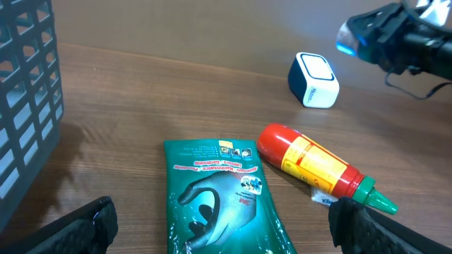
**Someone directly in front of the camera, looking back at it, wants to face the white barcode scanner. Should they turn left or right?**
Left.

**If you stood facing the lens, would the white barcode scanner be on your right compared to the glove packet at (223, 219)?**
No.

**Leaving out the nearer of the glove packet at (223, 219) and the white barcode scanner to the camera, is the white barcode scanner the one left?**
Yes.

